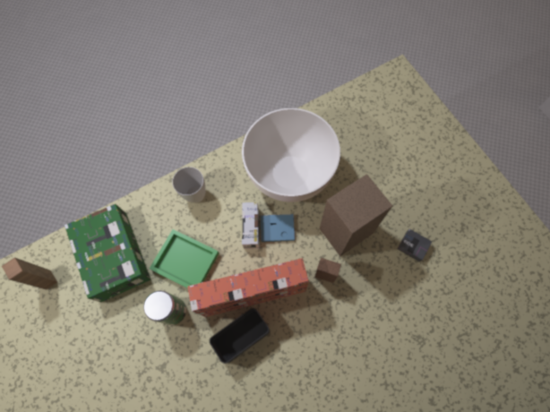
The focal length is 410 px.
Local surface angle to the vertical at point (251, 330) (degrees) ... 90°
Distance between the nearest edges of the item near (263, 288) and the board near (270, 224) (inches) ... 3.1in
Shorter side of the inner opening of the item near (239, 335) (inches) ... 2.4in
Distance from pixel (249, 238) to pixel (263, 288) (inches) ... 6.9in
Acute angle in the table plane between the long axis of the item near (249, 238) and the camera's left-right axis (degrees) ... 89°
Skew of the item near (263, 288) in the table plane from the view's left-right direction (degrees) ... 14°
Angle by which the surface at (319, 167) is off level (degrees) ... 44°
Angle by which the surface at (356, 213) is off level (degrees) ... 0°
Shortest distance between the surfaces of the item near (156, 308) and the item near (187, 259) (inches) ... 1.2in
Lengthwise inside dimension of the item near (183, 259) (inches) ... 4.4in
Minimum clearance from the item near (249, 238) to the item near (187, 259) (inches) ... 2.5in
